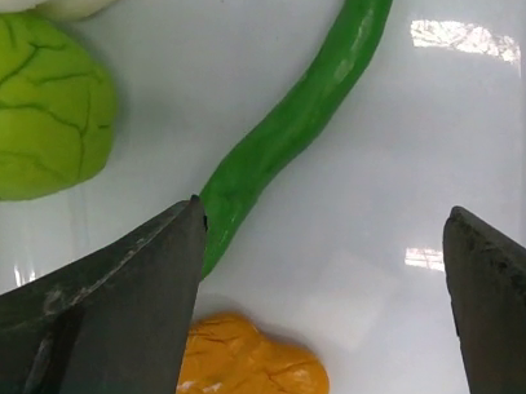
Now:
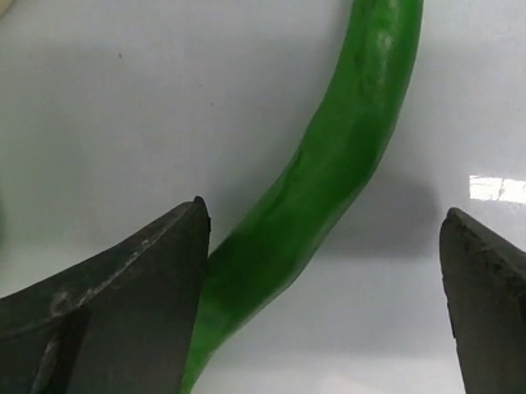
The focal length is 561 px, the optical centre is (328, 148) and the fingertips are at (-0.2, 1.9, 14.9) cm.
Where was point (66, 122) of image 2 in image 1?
[179, 42]
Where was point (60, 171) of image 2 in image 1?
[169, 76]
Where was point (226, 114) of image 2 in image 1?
[275, 43]
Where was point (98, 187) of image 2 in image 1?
[190, 89]
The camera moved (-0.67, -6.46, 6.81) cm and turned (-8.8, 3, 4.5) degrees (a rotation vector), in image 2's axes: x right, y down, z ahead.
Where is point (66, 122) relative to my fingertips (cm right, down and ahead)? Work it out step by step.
In image 1: (179, 42)
Lens distortion: small
With the camera's turn undone = (179, 42) rotated by (8.8, -3, -4.5) degrees = (128, -39)
Parallax in y = -39 - 122 = -161 px
Pixels from centre = -39 - 148 = -187 px
Depth = (focal length × move down - pixels from centre × move ahead) / parallax = (561 × (-6.46) - (-187) × 6.81) / (-161) = (-3624.06 - (-1273.47)) / (-161) = -2350.59 / (-161) = 14.6 cm
Right of the camera = (x - centre x) × depth / focal length = (66 - 328) × 14.6 / 561 = -6.8 cm
Down from the camera = (y - centre y) × depth / focal length = (122 - 148) × 14.6 / 561 = -0.7 cm
From the fingertips = (right, down, depth) - fingertips = (-6.8, -0.7, 14.6) - (-0.2, 1.9, 14.9) = (-6.6, -2.6, -0.3) cm
If I closed now, would that point be between the fingertips? no
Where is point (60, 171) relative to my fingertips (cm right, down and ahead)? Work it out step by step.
In image 1: (169, 76)
Lens distortion: small
With the camera's turn undone = (169, 76) rotated by (8.8, -3, -4.5) degrees = (122, -1)
Parallax in y = -1 - 171 = -172 px
Pixels from centre = -1 - 148 = -149 px
Depth = (focal length × move down - pixels from centre × move ahead) / parallax = (561 × (-6.46) - (-149) × 6.81) / (-172) = (-3624.06 - (-1014.69)) / (-172) = -2609.37 / (-172) = 15.2 cm
Right of the camera = (x - centre x) × depth / focal length = (60 - 328) × 15.2 / 561 = -7.3 cm
Down from the camera = (y - centre y) × depth / focal length = (171 - 148) × 15.2 / 561 = 0.6 cm
From the fingertips = (right, down, depth) - fingertips = (-7.3, 0.6, 15.2) - (-0.2, 1.9, 14.9) = (-7.1, -1.3, 0.3) cm
If I closed now, would that point be between the fingertips? no
